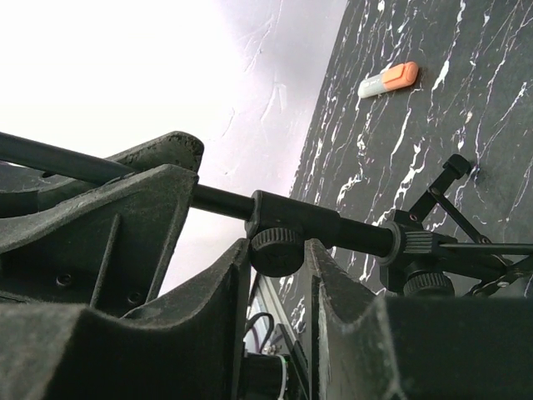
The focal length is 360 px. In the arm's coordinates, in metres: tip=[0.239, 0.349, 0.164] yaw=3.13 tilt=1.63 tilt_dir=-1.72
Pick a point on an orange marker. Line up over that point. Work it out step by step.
Orange marker: at (399, 77)
Spot straight below the gripper: (276, 246)
Gap right in the picture ~ 0.011 m
Gap up in the picture ~ 0.260 m
Picture right, in the arm's axes = (cos(yaw), sin(yaw)) = (cos(3.13), sin(3.13)) = (-1.000, 0.012)
Picture up, in the arm's axes = (-sin(yaw), cos(yaw)) = (-0.012, -1.000)
Move = gap right * picture right + gap up * picture up = 0.011 * (-1.000, 0.012) + 0.260 * (-0.012, -1.000) = (-0.014, -0.260) m
Target = tip + move = (0.239, 0.349) + (-0.014, -0.260) = (0.225, 0.089) m
Length of the move = sqrt((-0.014)**2 + (-0.260)**2) = 0.260 m
Lined up to begin with (within 0.02 m)? 0.260 >= 0.02, so no
